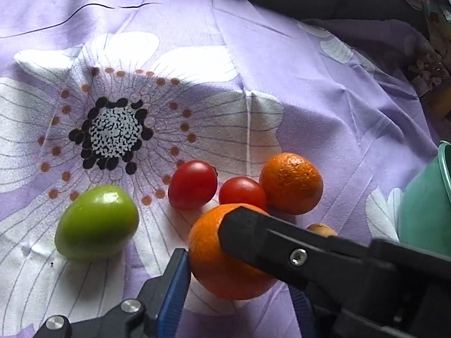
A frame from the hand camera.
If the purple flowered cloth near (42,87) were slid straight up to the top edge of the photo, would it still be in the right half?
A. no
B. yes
A

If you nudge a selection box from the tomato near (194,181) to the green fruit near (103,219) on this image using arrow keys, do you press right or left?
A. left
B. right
A

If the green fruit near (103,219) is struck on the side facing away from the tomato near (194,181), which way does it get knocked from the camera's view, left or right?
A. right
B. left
A

